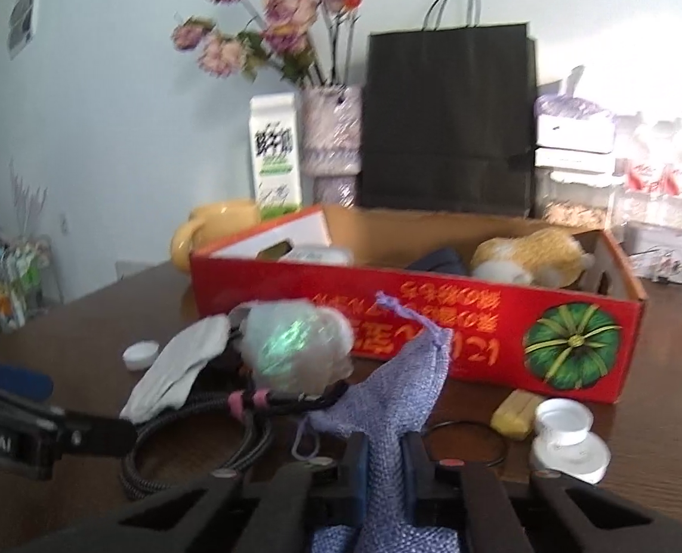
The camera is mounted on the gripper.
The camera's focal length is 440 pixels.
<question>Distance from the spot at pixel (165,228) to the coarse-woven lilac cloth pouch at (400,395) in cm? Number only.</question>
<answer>114.0</answer>
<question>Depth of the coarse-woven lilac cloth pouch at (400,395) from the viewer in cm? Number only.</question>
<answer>15.2</answer>
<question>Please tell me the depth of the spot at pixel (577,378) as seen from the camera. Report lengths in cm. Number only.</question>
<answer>23.8</answer>
